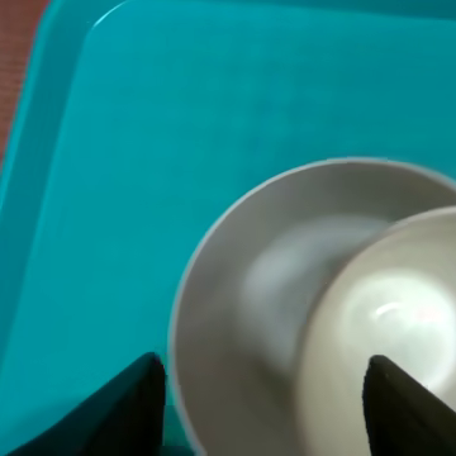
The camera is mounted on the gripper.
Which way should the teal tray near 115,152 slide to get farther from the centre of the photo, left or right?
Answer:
Left
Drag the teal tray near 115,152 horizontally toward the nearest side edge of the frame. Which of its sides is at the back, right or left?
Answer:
Right
